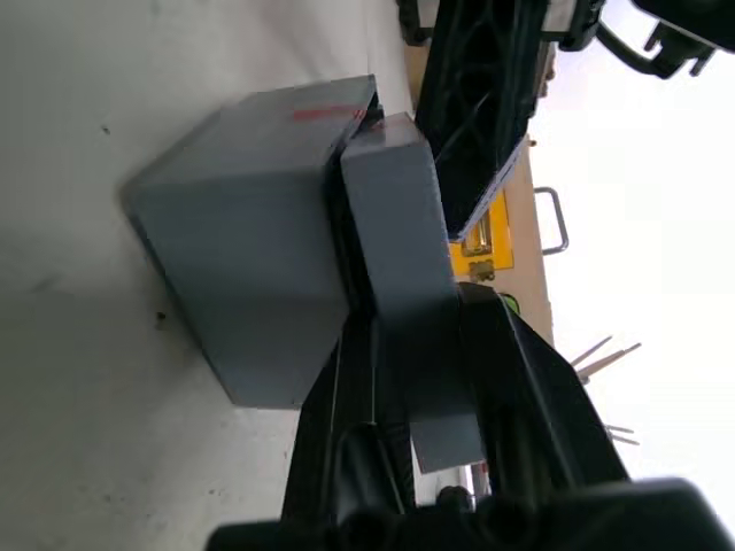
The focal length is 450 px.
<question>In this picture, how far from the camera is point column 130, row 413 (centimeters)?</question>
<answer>About 9.0cm.</answer>
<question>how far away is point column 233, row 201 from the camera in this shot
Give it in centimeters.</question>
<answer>Approximately 8.7cm.</answer>
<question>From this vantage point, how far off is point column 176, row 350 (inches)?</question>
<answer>Close to 4.1in.</answer>
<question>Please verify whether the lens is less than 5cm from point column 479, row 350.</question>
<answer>no</answer>
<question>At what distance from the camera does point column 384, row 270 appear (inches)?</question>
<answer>It's 3.3in away.</answer>
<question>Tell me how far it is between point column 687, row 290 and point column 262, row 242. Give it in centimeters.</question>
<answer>Roughly 88.6cm in a straight line.</answer>
